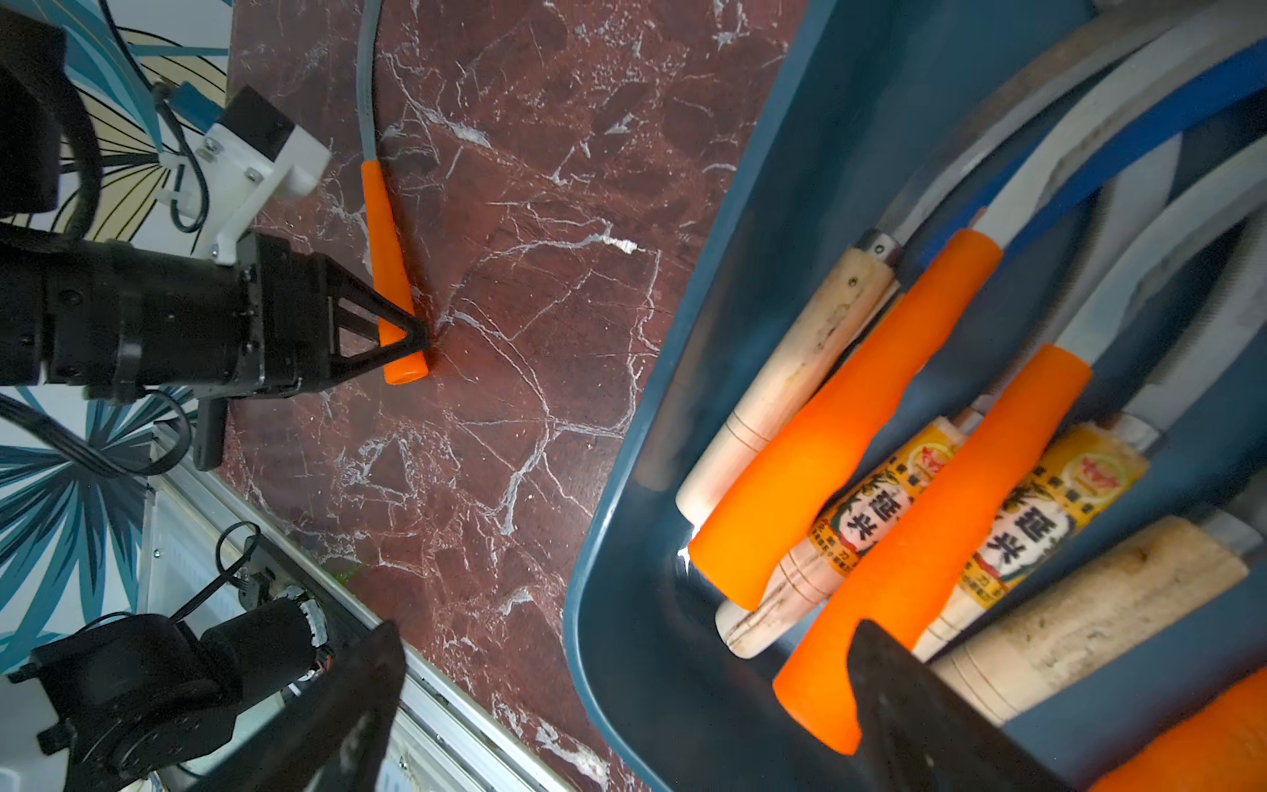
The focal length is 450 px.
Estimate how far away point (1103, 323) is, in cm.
13.9
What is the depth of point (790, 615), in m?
0.189
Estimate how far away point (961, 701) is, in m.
0.072
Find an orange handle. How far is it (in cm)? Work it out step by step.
Position in the image: (904, 579)
Endpoints: (806, 728), (1048, 346)
Size in pixels = sqrt((1048 - 806)**2 + (728 - 346)**2) = 452 px
Actual size ~ 14.4 cm
Distance from the camera = focal length * actual size / size in pixels = 450 * 14.4 / 452 = 14.3 cm
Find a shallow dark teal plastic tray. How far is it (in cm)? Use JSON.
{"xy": [886, 72], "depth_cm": 16.9}
